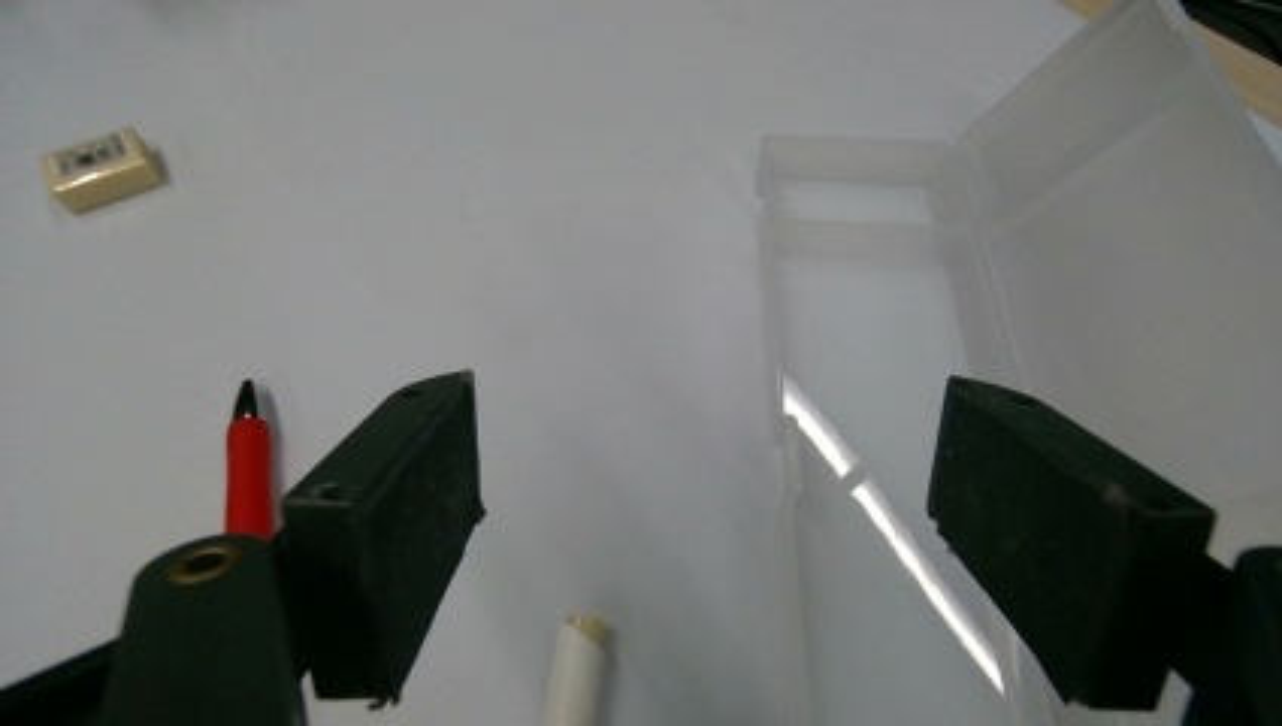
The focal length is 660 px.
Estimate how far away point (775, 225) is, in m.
0.25
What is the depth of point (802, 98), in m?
0.29
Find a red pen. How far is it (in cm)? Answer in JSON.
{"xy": [246, 431], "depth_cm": 19.3}
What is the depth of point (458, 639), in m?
0.17
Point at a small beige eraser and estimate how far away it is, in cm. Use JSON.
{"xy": [104, 167], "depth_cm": 24.3}
